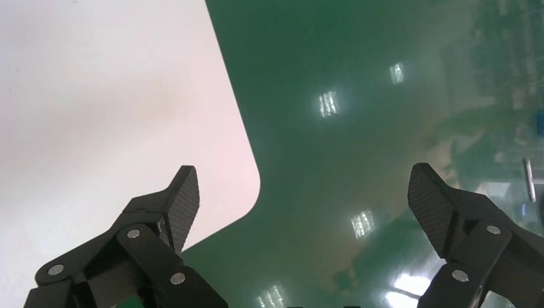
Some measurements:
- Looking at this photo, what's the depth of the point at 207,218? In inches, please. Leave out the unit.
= 17.6
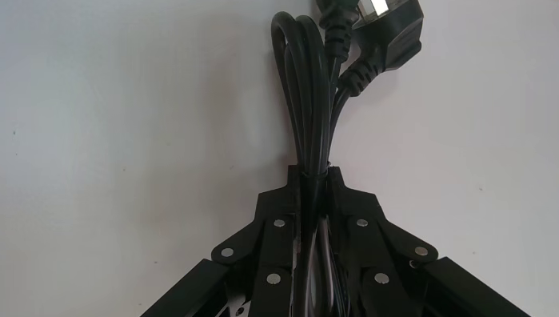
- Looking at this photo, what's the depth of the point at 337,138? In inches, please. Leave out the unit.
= 7.2
